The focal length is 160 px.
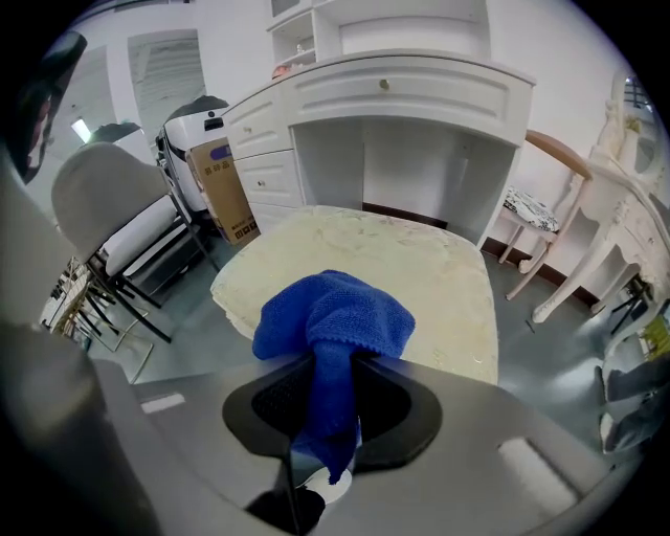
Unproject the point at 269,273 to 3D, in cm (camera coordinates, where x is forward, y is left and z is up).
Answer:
(17.8, 7.9, -0.2)

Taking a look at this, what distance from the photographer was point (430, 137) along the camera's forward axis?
60.2 cm

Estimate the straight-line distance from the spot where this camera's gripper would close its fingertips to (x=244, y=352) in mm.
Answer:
608

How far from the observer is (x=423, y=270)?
0.547 ft

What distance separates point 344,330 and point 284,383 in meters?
0.045

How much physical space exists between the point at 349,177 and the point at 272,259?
0.799 m

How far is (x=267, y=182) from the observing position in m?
0.581

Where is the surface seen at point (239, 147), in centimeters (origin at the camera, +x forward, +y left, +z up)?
(50.9, 41.7, 53.5)

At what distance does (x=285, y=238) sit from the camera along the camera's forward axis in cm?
22.2

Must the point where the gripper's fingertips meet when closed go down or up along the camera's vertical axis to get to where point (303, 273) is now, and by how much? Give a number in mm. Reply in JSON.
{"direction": "up", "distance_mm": 51}

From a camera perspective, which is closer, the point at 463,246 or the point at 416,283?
the point at 416,283

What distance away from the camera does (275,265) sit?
0.186 meters

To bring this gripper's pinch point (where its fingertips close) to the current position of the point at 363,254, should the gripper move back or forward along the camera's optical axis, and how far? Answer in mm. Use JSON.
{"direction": "forward", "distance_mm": 79}

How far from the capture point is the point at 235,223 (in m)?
0.956

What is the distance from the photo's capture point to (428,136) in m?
0.603

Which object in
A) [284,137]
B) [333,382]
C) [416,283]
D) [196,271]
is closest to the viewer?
[333,382]

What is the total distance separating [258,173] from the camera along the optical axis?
568 millimetres

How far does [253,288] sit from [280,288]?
3.4cm

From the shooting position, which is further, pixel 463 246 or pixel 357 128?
pixel 357 128

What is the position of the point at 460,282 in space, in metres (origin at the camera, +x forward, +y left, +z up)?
(0.154, -0.141, -0.012)

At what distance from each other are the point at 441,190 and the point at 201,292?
4.908 feet

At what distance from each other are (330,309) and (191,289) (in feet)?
3.609

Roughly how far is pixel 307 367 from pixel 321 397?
2.1 centimetres

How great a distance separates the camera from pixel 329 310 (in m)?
0.101

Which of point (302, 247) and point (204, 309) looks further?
point (204, 309)

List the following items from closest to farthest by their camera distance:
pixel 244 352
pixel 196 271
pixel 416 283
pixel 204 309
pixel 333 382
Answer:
1. pixel 333 382
2. pixel 416 283
3. pixel 244 352
4. pixel 204 309
5. pixel 196 271

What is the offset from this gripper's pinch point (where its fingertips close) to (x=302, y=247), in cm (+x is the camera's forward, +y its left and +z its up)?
(9.6, 3.8, 8.5)
